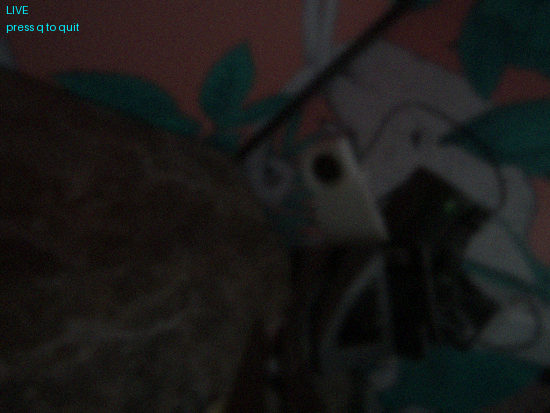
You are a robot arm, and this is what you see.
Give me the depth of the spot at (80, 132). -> 34.8 centimeters
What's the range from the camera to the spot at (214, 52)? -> 49.9 centimeters
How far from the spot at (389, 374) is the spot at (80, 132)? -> 90.2 centimeters
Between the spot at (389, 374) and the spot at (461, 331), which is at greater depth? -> The spot at (389, 374)
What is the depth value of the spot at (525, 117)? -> 54.9 centimeters
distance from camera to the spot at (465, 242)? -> 20.7 centimeters
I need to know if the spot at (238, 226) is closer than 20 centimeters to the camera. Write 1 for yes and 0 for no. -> 0
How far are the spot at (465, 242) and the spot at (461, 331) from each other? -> 8.0 centimeters
